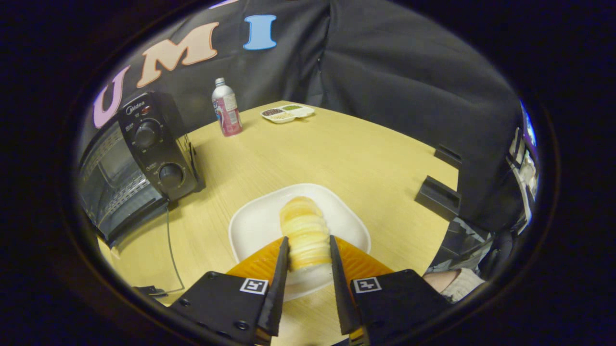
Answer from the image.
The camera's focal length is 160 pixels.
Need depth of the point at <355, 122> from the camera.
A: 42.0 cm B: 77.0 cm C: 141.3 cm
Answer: A
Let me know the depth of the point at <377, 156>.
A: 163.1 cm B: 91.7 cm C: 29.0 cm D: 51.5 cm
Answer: C
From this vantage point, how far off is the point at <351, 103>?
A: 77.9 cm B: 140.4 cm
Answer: A
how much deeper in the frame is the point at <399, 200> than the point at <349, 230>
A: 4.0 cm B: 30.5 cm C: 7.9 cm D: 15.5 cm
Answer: A
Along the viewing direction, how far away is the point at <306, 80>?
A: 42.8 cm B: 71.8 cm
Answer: B
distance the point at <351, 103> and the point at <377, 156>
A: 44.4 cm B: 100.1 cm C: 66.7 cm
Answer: C
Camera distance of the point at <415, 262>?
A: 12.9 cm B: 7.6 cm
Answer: A
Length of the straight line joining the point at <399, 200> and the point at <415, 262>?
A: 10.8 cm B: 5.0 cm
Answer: A
